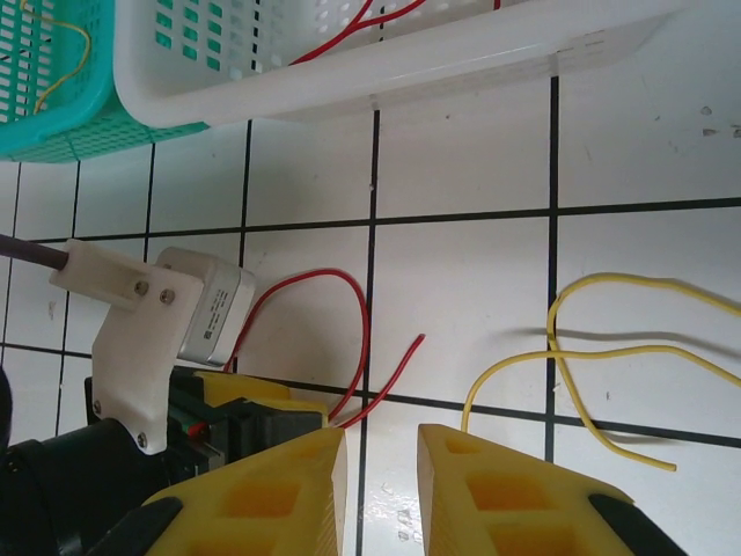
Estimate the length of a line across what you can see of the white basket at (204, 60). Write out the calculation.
Actual span ≈ 23.5 cm
Edge pixels: (115, 63), (607, 63)
Span in pixels = 607 - 115 = 492 px
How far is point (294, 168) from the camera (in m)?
0.299
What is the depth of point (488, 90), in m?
0.244
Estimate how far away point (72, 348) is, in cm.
39.3
